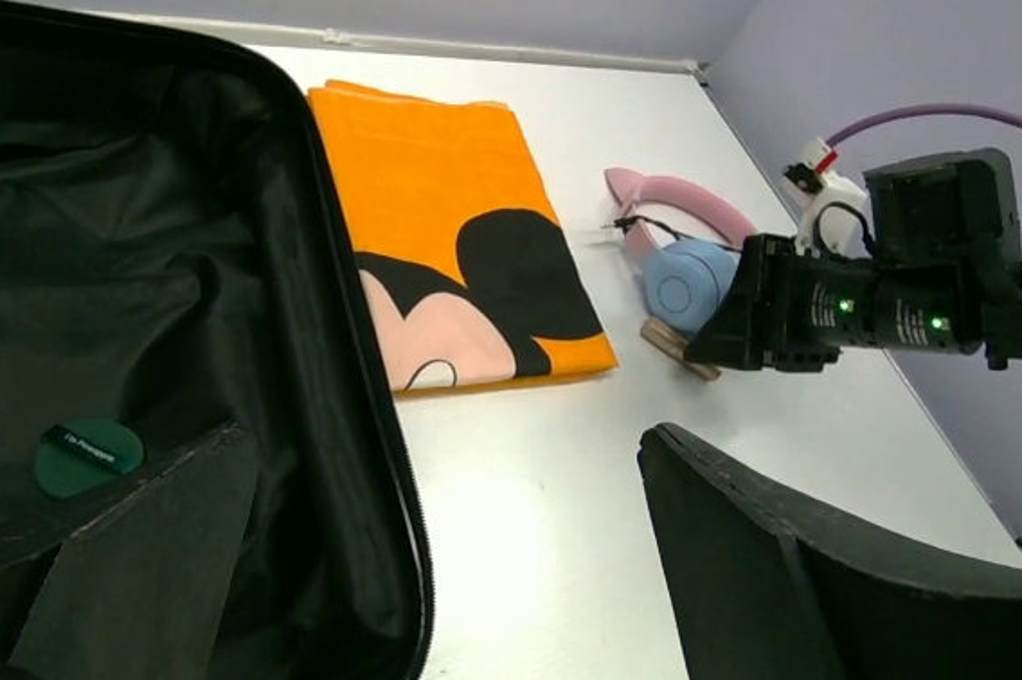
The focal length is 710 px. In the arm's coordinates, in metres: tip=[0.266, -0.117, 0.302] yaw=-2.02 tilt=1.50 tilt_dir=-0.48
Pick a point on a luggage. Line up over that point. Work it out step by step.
Luggage: at (123, 252)
Spot straight below the gripper: (257, 667)
Offset right in the picture ≈ -0.125 m
Offset up in the picture ≈ 0.238 m
Picture right, in the arm's axes = (cos(yaw), sin(yaw)) = (cos(-2.02), sin(-2.02)) = (-0.434, -0.901)
Picture up, in the arm's axes = (-sin(yaw), cos(yaw)) = (0.901, -0.434)
Move = offset right × picture right + offset up × picture up = -0.125 × (-0.434, -0.901) + 0.238 × (0.901, -0.434) = (0.269, 0.009) m
Goal = tip + move = (0.266, -0.117) + (0.269, 0.009) = (0.535, -0.108) m
Length of the move = √(0.269² + 0.009²) = 0.269 m
Lined up before the move (within 0.02 m)? 0.269 ≥ 0.02, so no
